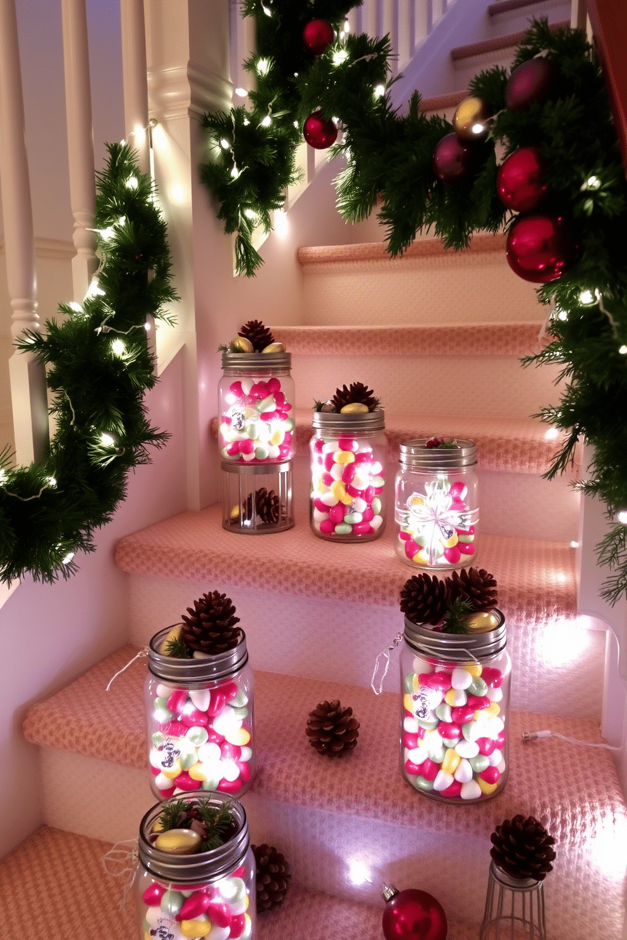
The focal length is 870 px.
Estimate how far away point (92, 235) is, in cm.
104.3
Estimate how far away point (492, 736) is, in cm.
80.9
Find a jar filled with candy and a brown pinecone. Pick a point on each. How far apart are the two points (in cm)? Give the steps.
Jar filled with candy: pixel (453, 688), depth: about 79.7 cm
Brown pinecone: pixel (523, 848), depth: about 74.8 cm
Gap across the image: about 13.5 cm
Depth gap = 79.7 - 74.8 = 4.9 cm
Straight-line distance = sqrt(gap across the image^2 + depth gap^2) = sqrt(13.5^2 + 4.9^2) = 14.4 cm
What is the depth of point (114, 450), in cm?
99.9
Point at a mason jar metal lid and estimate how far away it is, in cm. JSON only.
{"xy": [196, 860], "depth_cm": 69.9}
